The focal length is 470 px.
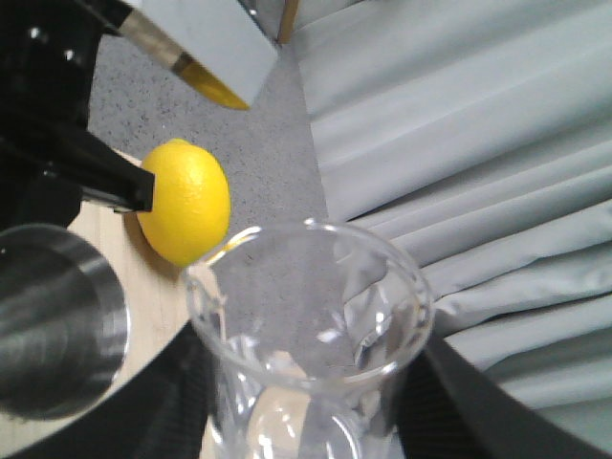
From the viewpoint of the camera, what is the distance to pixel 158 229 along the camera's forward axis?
30.4 cm

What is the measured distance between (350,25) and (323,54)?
63 mm

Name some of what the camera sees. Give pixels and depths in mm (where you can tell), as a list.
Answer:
- clear glass beaker (311,316)
- lemon (186,201): 301 mm

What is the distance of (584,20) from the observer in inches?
25.52

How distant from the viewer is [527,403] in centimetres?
52.4

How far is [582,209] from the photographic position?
549 mm

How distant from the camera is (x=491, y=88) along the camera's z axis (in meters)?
0.659

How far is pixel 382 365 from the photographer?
0.264 ft

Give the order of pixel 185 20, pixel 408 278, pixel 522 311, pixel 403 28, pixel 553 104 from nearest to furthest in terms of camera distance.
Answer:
pixel 408 278
pixel 185 20
pixel 522 311
pixel 553 104
pixel 403 28

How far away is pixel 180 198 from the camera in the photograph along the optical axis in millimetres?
300

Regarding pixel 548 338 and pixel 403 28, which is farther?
pixel 403 28

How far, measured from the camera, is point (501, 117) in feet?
2.032

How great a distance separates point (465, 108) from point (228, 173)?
1.151 ft

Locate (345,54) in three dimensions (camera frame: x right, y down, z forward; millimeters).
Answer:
(60, -273, 778)

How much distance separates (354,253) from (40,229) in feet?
0.269

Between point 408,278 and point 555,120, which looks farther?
point 555,120

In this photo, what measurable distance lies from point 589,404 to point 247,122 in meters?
0.507

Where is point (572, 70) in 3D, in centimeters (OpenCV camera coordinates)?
(33.1, -18.8, 59.5)
